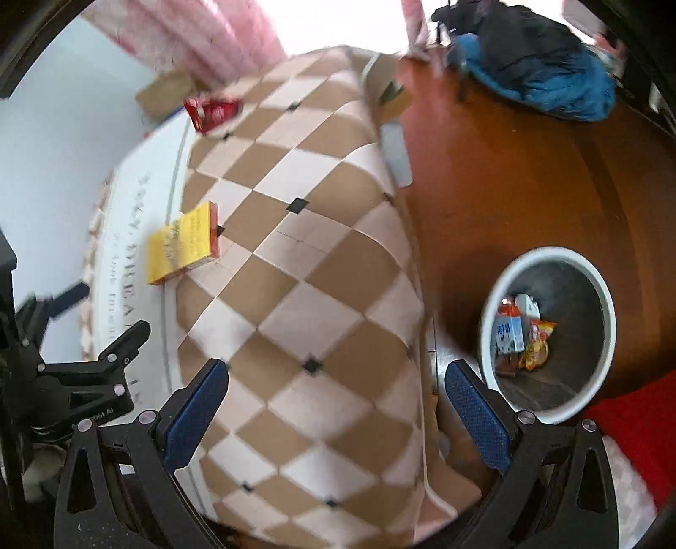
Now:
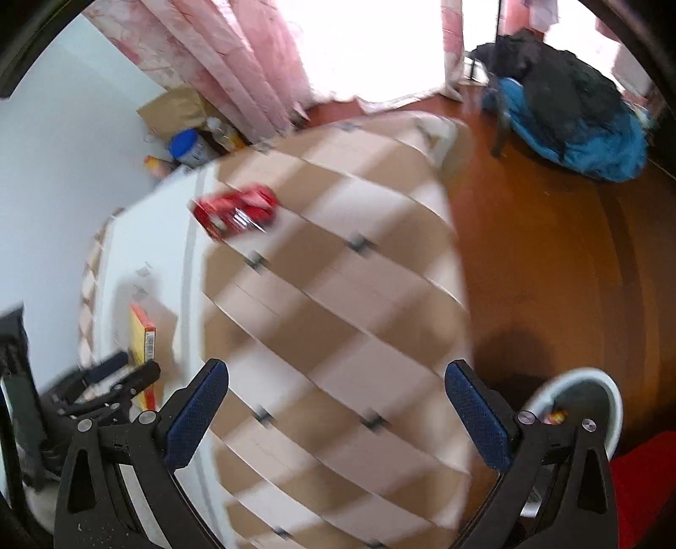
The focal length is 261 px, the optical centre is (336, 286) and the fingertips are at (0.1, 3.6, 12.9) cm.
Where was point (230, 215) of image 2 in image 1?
[210, 110]
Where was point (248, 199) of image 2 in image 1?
[223, 100]
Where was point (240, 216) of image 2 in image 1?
[218, 111]
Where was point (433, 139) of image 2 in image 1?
[358, 59]
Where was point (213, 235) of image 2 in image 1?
[198, 127]
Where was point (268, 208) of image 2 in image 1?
[236, 104]
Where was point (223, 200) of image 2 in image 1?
[205, 101]
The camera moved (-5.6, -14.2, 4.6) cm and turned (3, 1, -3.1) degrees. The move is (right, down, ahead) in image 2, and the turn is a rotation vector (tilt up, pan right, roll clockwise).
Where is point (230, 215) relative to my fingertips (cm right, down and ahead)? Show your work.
Same point in image 1: (210, 110)
Lens distortion: too large to triangulate
Depth ≈ 18.0 cm
Right of the camera ≈ -8.0 cm
Down from the camera ≈ -5.3 cm
Offset = (right, down, depth) − fingertips = (-8.0, -5.3, 18.0) − (0.1, 3.6, 12.9) = (-8.1, -8.9, 5.1) cm
If I closed now, would that point be between the fingertips? no
